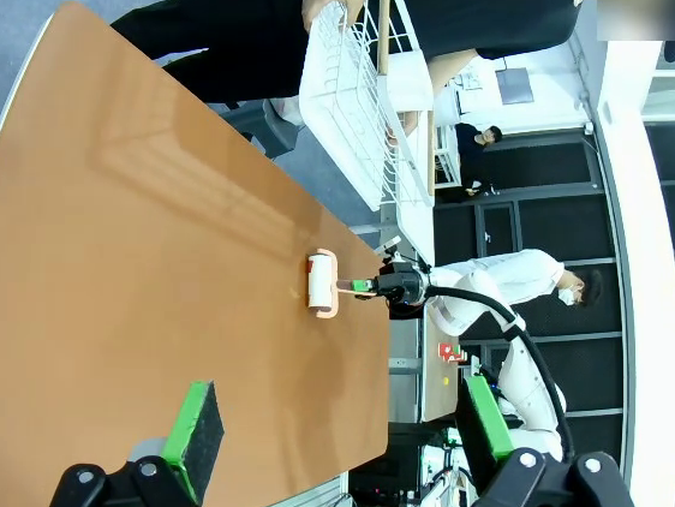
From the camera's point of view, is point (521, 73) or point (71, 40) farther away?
Point (521, 73).
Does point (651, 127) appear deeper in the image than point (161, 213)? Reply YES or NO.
YES.
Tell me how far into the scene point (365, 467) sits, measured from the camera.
Around 1.78 m.
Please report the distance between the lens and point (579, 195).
Around 3.39 m.
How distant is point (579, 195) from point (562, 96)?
Around 0.95 m.
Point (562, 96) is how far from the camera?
Around 3.48 m.
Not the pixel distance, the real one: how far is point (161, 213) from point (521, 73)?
Around 3.97 m.
